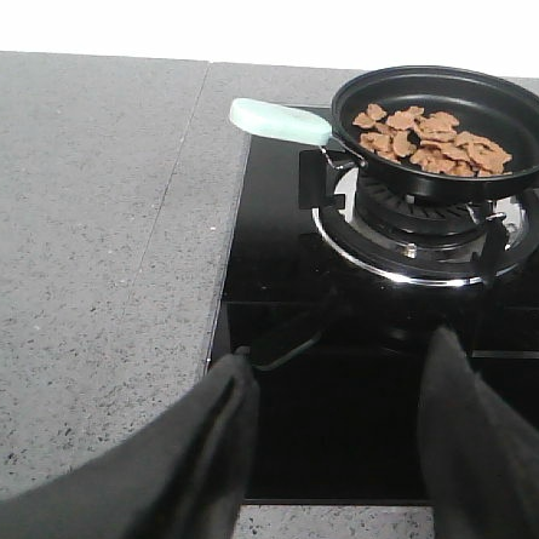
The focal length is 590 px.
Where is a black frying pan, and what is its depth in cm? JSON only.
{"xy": [498, 109], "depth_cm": 46.3}
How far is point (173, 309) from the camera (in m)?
0.391
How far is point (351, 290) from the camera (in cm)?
41.0
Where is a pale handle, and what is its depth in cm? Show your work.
Location: (258, 118)
Edges: (231, 112), (331, 133)
Apparent size = sqrt((331 - 231)^2 + (133 - 112)^2) = 102 px
Physical size ≈ 6.2 cm
Depth = focal length * physical size / apparent size = 590 * 6.2 / 102 = 35.9 cm
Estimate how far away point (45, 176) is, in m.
0.491
